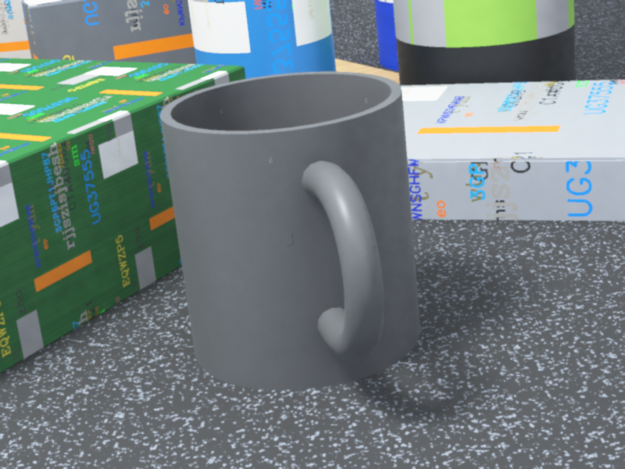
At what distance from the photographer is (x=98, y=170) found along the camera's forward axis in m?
0.405

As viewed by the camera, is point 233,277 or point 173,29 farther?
point 173,29

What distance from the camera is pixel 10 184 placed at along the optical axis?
1.223ft

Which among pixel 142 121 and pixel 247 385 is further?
pixel 142 121

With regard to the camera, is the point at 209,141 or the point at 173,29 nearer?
the point at 209,141

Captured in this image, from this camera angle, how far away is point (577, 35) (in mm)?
764

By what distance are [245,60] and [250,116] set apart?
0.552 ft

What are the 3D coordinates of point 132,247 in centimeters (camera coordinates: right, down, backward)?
(-6.2, 0.4, -42.4)

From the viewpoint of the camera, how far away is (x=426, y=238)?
1.485 ft

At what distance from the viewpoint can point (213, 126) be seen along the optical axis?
0.381m

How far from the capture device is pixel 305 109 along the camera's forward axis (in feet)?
1.275

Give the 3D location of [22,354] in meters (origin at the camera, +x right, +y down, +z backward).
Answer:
(-0.091, 0.038, -0.384)

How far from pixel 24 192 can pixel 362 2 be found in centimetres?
61.9

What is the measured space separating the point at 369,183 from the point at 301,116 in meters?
0.061

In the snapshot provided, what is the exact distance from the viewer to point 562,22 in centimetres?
58.0

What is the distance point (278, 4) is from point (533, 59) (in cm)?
12.4

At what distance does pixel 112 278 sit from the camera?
0.417 metres
